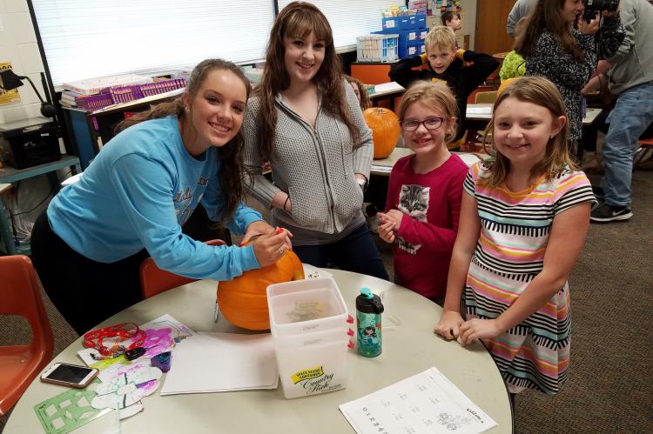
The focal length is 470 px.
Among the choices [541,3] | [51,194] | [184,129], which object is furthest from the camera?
[51,194]

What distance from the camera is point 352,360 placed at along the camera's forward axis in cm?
116

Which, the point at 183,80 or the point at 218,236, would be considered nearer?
the point at 218,236

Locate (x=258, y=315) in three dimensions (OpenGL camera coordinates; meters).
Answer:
(-0.18, -0.26, -1.24)

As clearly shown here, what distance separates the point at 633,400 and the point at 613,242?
1643mm

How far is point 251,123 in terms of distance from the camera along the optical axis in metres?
1.68

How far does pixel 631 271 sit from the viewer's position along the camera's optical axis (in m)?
2.95

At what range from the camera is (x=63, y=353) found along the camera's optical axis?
1243 mm

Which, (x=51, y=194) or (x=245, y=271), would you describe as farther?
(x=51, y=194)

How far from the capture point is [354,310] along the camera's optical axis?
1.36m

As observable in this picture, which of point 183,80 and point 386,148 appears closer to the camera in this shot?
point 386,148

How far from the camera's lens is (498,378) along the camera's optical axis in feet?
3.53

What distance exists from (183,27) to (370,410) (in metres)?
4.27

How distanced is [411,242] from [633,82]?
118 inches

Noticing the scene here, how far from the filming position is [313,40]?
1.60m

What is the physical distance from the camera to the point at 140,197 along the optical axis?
1.19 metres

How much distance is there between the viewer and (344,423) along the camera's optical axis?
976 mm

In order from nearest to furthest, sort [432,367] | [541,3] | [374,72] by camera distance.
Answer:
[432,367] → [541,3] → [374,72]

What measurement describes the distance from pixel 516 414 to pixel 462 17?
7.17 metres

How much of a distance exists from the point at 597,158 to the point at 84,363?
16.6 ft

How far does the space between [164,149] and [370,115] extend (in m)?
1.92

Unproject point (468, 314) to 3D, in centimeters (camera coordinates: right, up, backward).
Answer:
(42, -29, -140)

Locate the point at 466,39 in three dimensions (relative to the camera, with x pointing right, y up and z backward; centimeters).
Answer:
(238, 303, -809)
